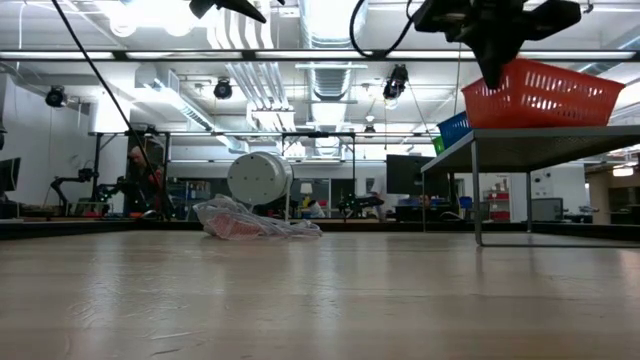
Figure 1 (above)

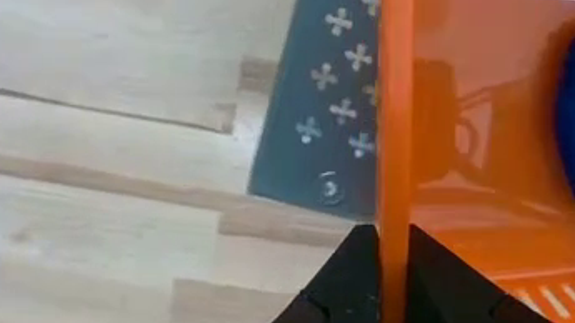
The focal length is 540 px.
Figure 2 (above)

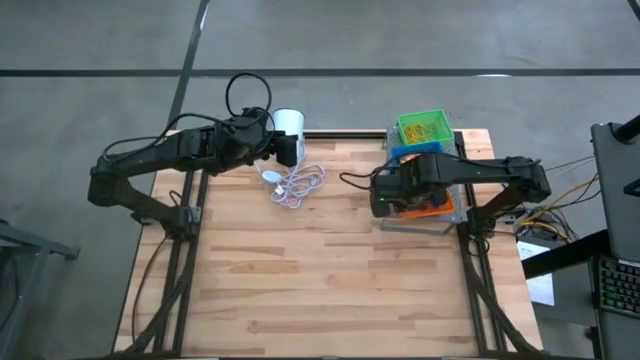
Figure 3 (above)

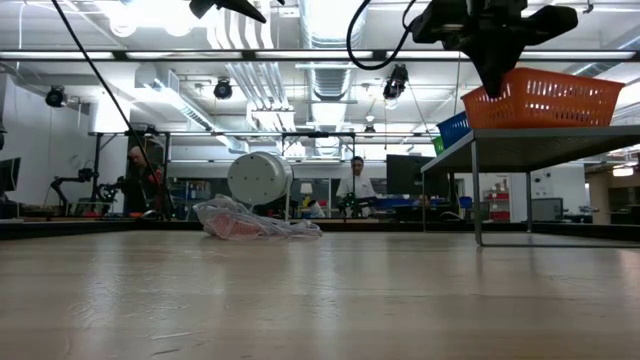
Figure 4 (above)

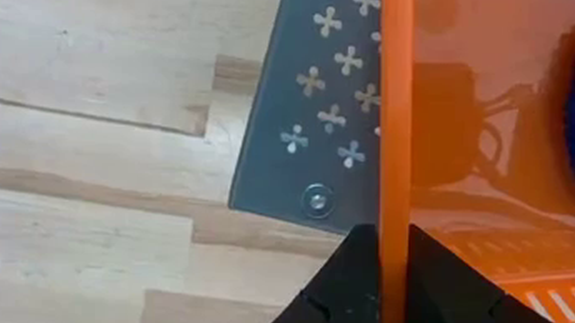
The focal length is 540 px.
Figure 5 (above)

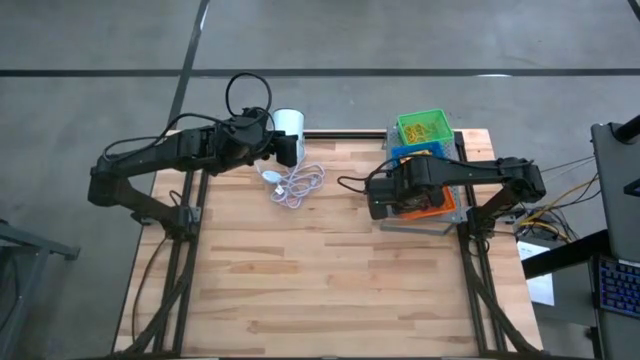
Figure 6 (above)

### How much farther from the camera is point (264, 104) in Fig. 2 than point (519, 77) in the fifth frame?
11.0 cm.

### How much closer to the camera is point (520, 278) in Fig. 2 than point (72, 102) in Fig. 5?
8.8 cm.

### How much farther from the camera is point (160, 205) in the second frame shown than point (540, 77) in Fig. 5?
12.5 cm.

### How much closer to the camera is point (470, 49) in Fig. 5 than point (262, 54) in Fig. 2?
10.7 cm.

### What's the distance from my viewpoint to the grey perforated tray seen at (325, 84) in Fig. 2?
16.1 cm.

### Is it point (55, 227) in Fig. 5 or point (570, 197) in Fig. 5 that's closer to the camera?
Point (570, 197) in Fig. 5.

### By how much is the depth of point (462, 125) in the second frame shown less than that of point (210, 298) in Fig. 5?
11.7 cm.

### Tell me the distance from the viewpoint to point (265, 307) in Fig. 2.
32.2 cm.

